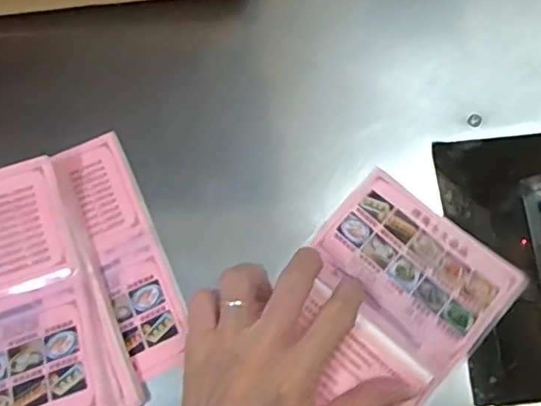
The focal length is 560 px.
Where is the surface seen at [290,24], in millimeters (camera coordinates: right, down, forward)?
(17, -142, 445)

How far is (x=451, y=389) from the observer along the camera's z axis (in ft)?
1.082

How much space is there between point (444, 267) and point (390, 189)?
0.062 m

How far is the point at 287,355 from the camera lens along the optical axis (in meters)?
0.299

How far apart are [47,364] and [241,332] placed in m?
0.120

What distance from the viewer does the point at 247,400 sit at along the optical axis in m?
0.294

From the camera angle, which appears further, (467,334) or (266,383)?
(467,334)

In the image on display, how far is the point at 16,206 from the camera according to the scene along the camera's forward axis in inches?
14.53

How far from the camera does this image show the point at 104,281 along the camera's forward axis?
1.203 ft

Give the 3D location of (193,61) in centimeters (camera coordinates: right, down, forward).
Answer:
(-5.9, -11.2, 44.8)

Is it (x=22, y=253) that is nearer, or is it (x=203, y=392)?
(x=203, y=392)

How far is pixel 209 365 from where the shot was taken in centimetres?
30.8

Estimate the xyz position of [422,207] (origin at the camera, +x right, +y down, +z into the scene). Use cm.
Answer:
(10.2, 0.3, 36.3)

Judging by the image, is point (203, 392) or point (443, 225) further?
point (443, 225)

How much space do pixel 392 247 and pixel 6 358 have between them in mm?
242

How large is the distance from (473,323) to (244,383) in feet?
0.477

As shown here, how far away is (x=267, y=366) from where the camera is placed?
0.974ft

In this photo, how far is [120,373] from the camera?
0.339m

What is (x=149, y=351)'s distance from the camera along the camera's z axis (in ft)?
1.153

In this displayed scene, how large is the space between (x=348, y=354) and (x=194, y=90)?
24.5 cm
